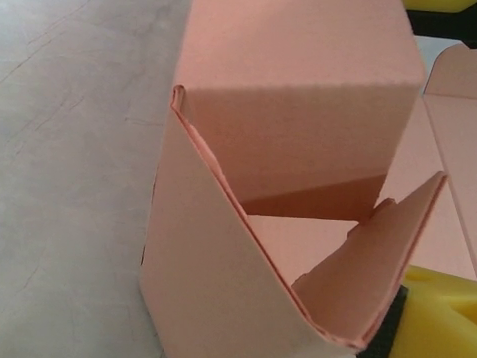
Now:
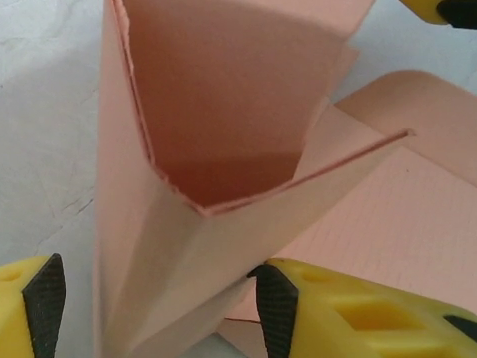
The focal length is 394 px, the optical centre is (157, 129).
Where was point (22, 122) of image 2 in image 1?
out of view
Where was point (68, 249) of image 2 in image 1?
out of view
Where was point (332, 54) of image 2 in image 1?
moved
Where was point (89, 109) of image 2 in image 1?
out of view
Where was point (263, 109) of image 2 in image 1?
moved
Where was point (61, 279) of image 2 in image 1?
on the gripper
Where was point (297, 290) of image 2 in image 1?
on the gripper
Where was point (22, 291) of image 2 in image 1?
on the gripper
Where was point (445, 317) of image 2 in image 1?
on the gripper
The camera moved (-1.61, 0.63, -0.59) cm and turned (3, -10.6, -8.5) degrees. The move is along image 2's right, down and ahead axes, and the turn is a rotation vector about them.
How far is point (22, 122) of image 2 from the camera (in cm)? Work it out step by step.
In image 1: out of view, so can't triangulate
Estimated depth ≈ 17.8 cm
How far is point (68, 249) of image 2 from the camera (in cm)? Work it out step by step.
In image 1: out of view, so can't triangulate
Estimated depth ≈ 14.7 cm
